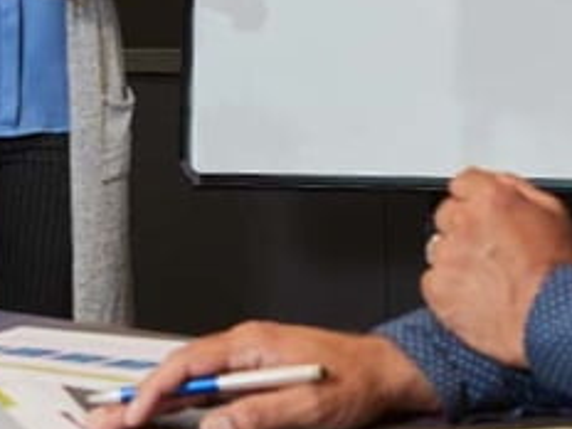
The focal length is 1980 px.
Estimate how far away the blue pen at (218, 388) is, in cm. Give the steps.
Edges: (83, 403), (325, 372)
Real size parallel to the image plane ≈ 13.8 cm
Size in the image = sqrt((325 - 83)^2 + (403 - 372)^2) = 244 px
Distance = focal length * real size / size in the image = 1980 * 13.8 / 244 = 112.0 cm
